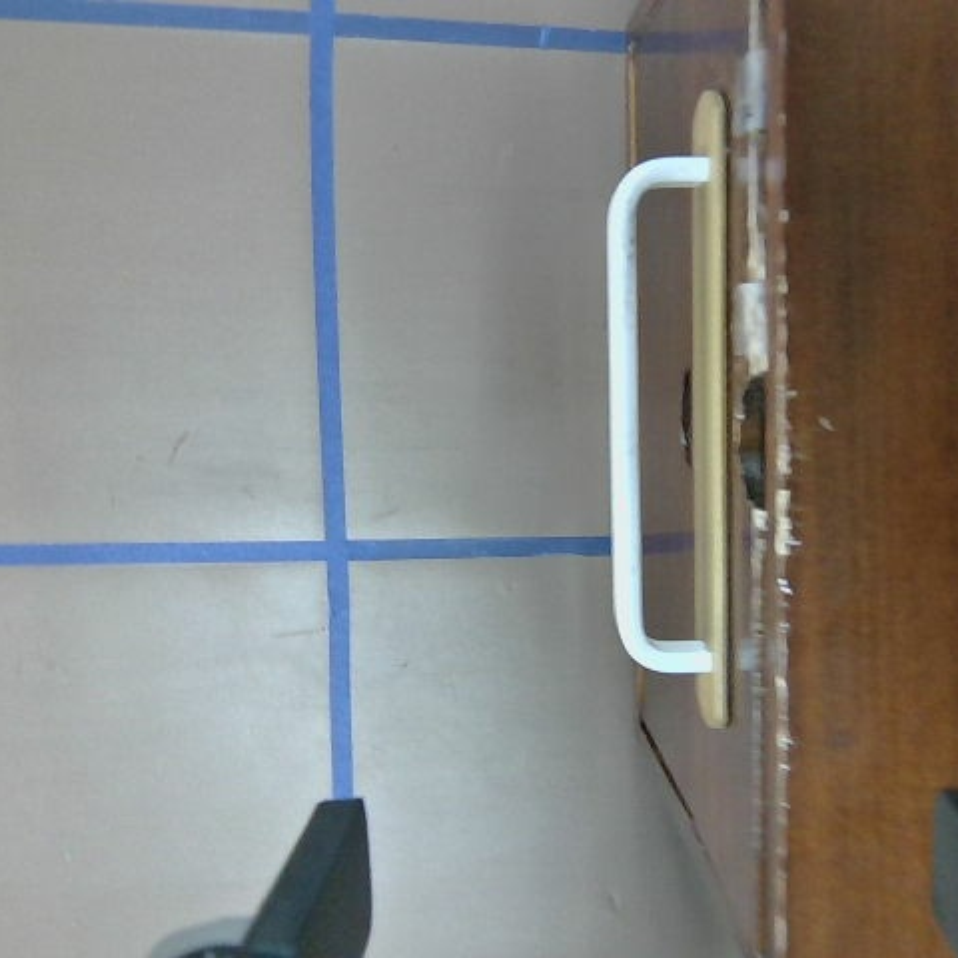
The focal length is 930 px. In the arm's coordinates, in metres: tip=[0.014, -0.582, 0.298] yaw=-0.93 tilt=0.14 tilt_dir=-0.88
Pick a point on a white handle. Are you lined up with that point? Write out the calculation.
White handle: pixel (671, 170)
Going straight down, the gripper lands at: (515, 535)
Offset right in the image: about 0.040 m
Offset up in the image: about 0.140 m
Image right, in the arm's axes = (cos(yaw), sin(yaw)) = (cos(-0.93), sin(-0.93)) = (0.598, -0.802)
Image up, in the arm's axes = (-sin(yaw), cos(yaw)) = (0.802, 0.598)
Move = offset right * image right + offset up * image up = 0.040 * (0.598, -0.802) + 0.140 * (0.802, 0.598) = (0.136, 0.052) m
Target = tip + move = (0.014, -0.582) + (0.136, 0.052) = (0.150, -0.530) m
Length of the move = sqrt(0.136^2 + 0.052^2) = 0.146 m
Lined up (within 0.02 m)? 0.146 >= 0.02, so no
